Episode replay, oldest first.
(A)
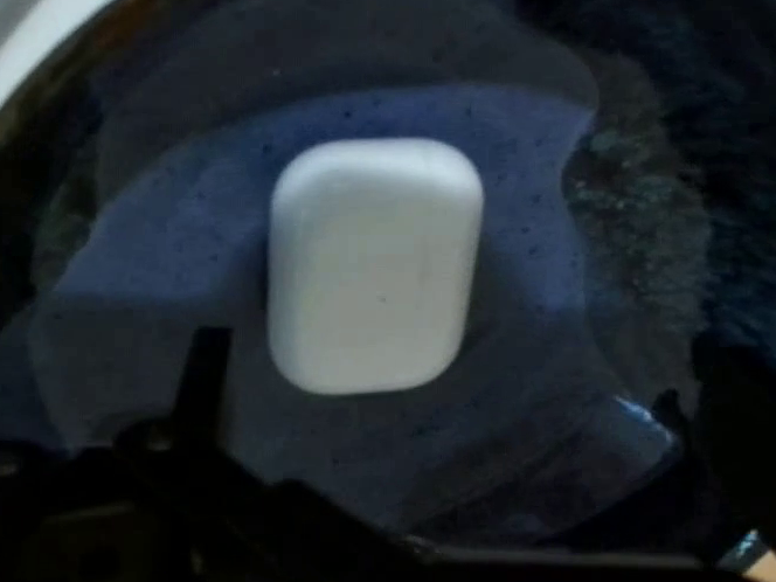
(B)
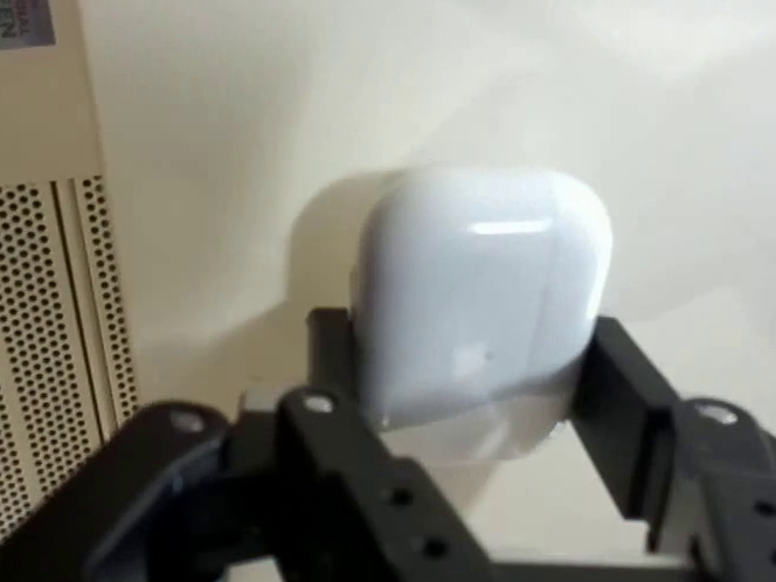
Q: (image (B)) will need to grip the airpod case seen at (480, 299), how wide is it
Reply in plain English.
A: About 4.4 centimeters, judging by the image.
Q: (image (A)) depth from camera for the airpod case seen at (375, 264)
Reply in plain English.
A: Roughly 18.2 centimeters from the viewpoint.
